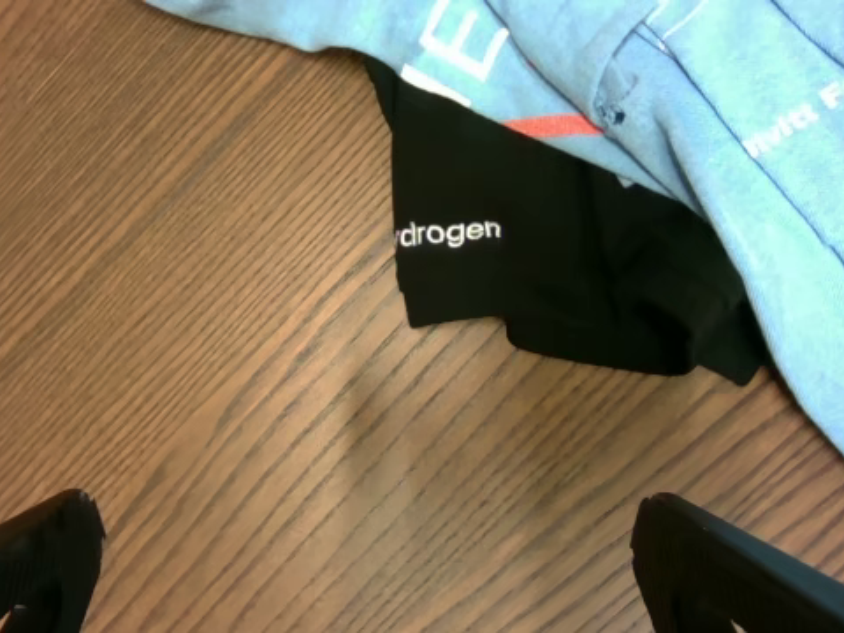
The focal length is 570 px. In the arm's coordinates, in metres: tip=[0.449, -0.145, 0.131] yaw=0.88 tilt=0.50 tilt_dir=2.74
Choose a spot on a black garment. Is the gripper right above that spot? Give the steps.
Black garment: pixel (560, 252)
Spot straight below the gripper: (419, 416)
Offset right in the image ≈ 0.054 m
Offset up in the image ≈ 0.064 m
Image right, in the arm's axes = (cos(yaw), sin(yaw)) = (cos(0.88), sin(0.88)) = (0.637, 0.771)
Image up, in the arm's axes = (-sin(yaw), cos(yaw)) = (-0.771, 0.637)
Move = offset right × image right + offset up × image up = 0.054 × (0.637, 0.771) + 0.064 × (-0.771, 0.637) = (-0.015, 0.082) m
New position = tip + move = (0.449, -0.145) + (-0.015, 0.082) = (0.434, -0.063) m
Length of the move = √((-0.015)² + 0.082²) = 0.083 m
Lined up (within 0.02 m)? 0.083 ≥ 0.02, so no
